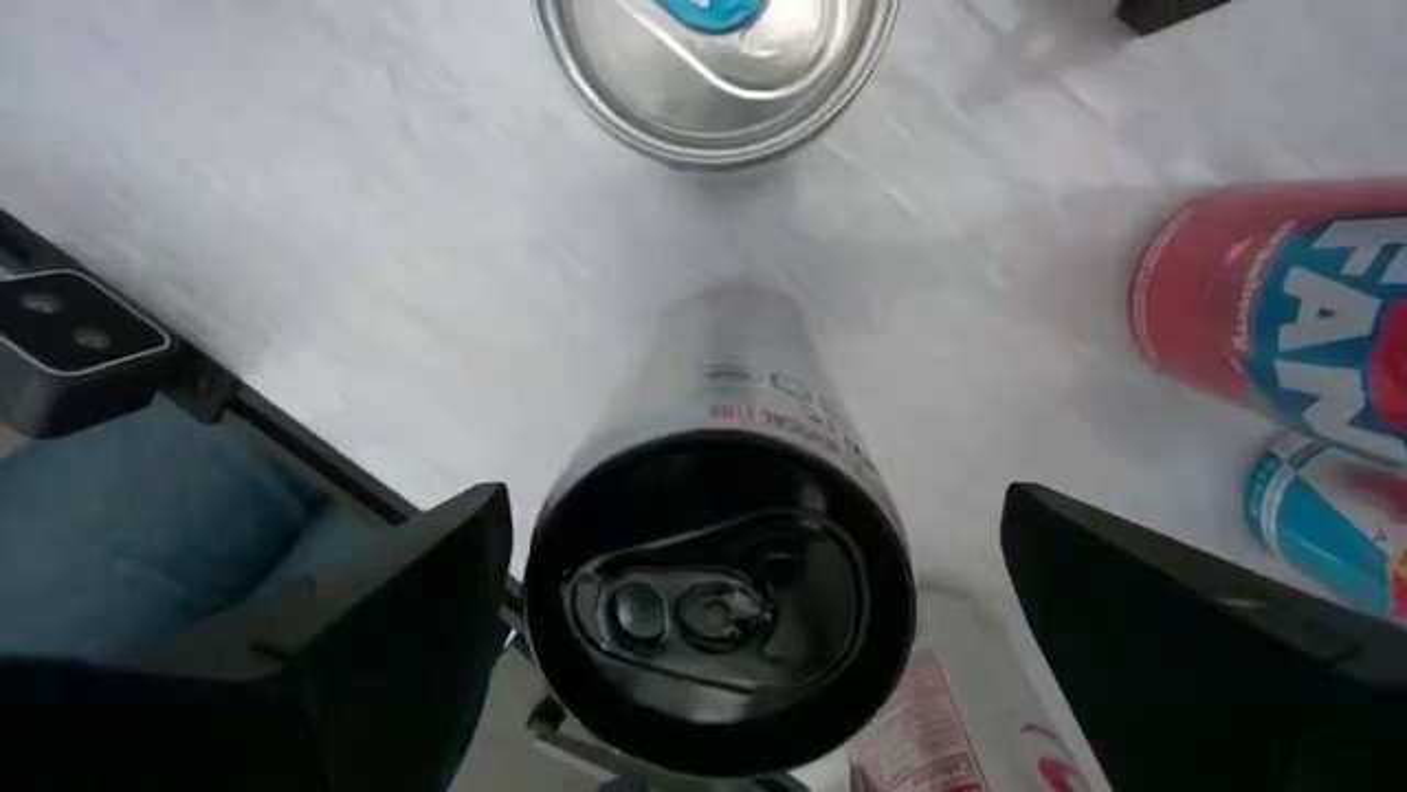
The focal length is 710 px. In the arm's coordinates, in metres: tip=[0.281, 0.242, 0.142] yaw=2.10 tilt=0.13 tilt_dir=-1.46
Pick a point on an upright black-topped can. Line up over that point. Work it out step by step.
Upright black-topped can: at (715, 584)
Where the gripper would land: (771, 516)
Gap right in the picture ≈ -0.006 m
Gap up in the picture ≈ -0.003 m
Picture right, in the arm's axes = (cos(yaw), sin(yaw)) = (cos(2.10), sin(2.10)) = (-0.505, 0.863)
Picture up, in the arm's axes = (-sin(yaw), cos(yaw)) = (-0.863, -0.505)
Move = gap right * picture right + gap up * picture up = -0.006 * (-0.505, 0.863) + (-0.003) * (-0.863, -0.505) = (0.006, -0.004) m
Target = tip + move = (0.281, 0.242) + (0.006, -0.004) = (0.287, 0.238) m
Length of the move = sqrt(0.006^2 + (-0.004)^2) = 0.007 m
Lined up already (within 0.02 m)? 0.007 < 0.02, so yes
